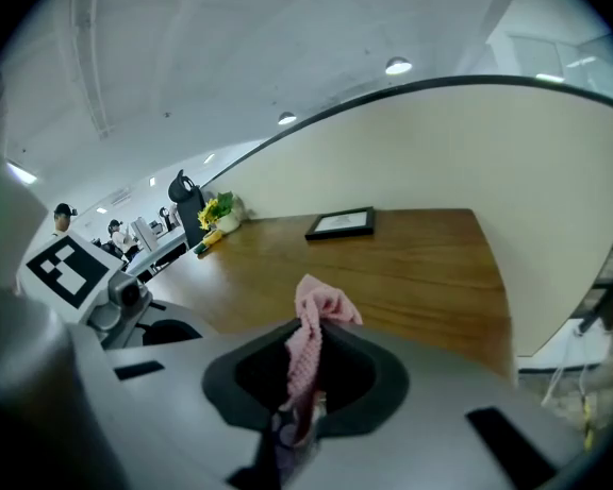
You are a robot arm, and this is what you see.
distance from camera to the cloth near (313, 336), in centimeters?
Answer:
9.3 centimeters.
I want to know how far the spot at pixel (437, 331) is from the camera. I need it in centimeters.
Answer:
12.3 centimeters.
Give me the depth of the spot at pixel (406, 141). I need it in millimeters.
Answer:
265 millimeters.
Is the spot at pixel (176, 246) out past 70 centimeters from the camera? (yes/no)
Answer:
Yes.
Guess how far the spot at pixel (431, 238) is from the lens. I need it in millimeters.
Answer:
235 millimeters.
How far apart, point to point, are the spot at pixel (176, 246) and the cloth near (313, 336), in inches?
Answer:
58.7 inches.
